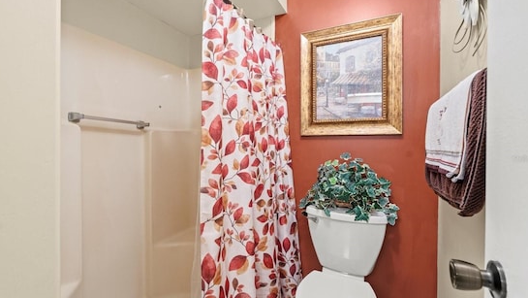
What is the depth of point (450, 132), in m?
0.820
